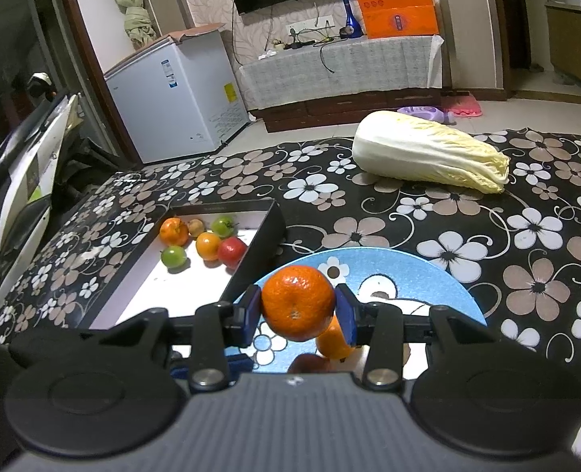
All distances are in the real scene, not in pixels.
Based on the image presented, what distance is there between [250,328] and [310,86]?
5.827ft

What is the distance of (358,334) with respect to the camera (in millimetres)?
96

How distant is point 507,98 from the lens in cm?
152.3

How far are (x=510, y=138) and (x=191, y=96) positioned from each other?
5.857ft

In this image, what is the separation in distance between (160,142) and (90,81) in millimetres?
845

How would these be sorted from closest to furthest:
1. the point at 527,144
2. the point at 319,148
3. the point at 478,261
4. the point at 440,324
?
1. the point at 440,324
2. the point at 478,261
3. the point at 527,144
4. the point at 319,148

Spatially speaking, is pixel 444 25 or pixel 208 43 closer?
pixel 444 25

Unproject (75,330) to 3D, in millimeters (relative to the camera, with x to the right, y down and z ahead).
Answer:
(-125, 57, 134)

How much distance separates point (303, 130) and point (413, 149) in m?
1.622

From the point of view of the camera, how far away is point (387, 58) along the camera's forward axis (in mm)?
1348

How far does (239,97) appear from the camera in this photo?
2113 millimetres

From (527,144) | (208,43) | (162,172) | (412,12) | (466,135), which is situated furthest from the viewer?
(208,43)

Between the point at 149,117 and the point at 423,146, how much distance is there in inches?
83.01

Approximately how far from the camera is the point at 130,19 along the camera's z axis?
5.677 feet

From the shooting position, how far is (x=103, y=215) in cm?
57.5

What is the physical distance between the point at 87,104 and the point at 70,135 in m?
1.214

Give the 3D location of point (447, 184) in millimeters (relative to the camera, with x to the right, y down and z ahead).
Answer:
(198, -63, 335)

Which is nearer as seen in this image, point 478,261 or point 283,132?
point 478,261

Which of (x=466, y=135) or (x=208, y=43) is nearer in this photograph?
(x=466, y=135)

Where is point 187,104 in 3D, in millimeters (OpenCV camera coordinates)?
(-678, -842, 1719)

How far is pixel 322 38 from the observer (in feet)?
5.600

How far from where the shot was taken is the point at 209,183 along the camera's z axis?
52.4 cm

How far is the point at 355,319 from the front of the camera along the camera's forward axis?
100 millimetres
